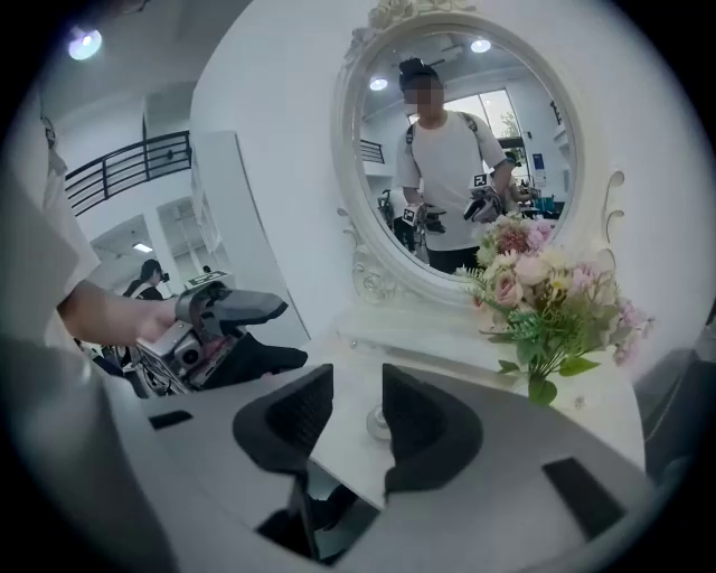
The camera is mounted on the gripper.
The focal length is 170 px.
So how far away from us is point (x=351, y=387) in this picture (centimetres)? 37.3 centimetres.
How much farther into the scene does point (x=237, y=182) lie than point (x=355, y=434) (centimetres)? 46.8 centimetres.
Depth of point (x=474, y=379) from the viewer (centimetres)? 29.2 centimetres.
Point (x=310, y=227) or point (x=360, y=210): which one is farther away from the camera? Point (x=310, y=227).
